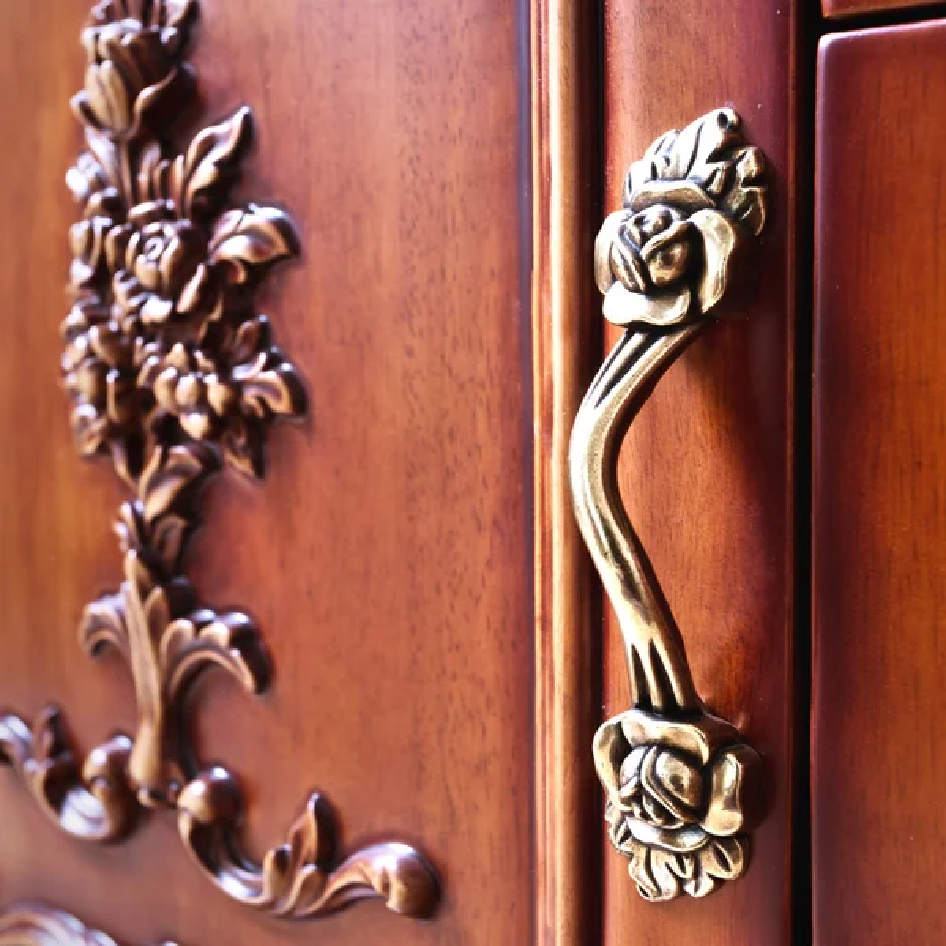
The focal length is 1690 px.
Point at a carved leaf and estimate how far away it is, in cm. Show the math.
Pixel: (298, 860)
Edge pixels: (178, 822), (434, 901)
Apparent span = √((434 − 178)² + (901 − 822)²) = 268 px
True span ≈ 6.5 cm
Depth = focal length × true span ÷ apparent span = 1690 × 6.5 ÷ 268 = 41.0 cm
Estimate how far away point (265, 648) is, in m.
0.421
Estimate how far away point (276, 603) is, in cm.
41.7
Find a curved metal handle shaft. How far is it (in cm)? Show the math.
Pixel: (664, 311)
Edge pixels: (664, 897), (670, 134)
Apparent span = √((670 − 664)² + (897 − 134)²) = 763 px
True span ≈ 14.6 cm
Depth = focal length × true span ÷ apparent span = 1690 × 14.6 ÷ 763 = 32.3 cm
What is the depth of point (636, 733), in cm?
32.8
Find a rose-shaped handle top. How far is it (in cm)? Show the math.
Pixel: (681, 224)
Edge pixels: (626, 324), (738, 117)
Apparent span = √((738 − 626)² + (324 − 117)²) = 235 px
True span ≈ 4.5 cm
Depth = focal length × true span ÷ apparent span = 1690 × 4.5 ÷ 235 = 32.4 cm
